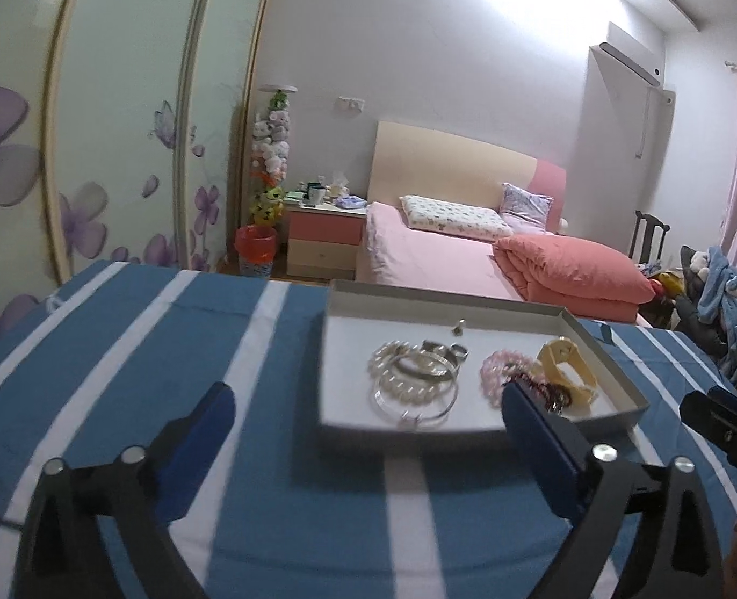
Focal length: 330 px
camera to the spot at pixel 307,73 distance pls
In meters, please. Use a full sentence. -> In this image, the depth of the spot at pixel 307,73 is roughly 1.768 meters.
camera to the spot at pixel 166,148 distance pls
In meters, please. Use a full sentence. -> In this image, the depth of the spot at pixel 166,148 is roughly 1.076 meters.
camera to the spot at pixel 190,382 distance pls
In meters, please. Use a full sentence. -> In this image, the depth of the spot at pixel 190,382 is roughly 0.243 meters.
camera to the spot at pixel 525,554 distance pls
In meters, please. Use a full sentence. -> In this image, the depth of the spot at pixel 525,554 is roughly 0.148 meters.
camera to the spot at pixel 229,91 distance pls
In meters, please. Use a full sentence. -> In this image, the depth of the spot at pixel 229,91 is roughly 1.509 meters.
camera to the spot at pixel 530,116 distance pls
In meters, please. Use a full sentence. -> In this image, the depth of the spot at pixel 530,116 is roughly 1.943 meters.
